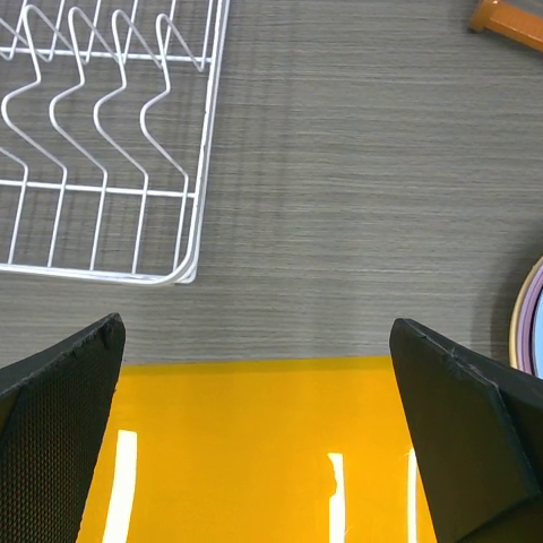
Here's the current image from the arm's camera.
[request] Work out how far the gripper fingertips are from the rack @ 62,113. Measure in cm. Reply in plain English.
[reply] About 30.2 cm.
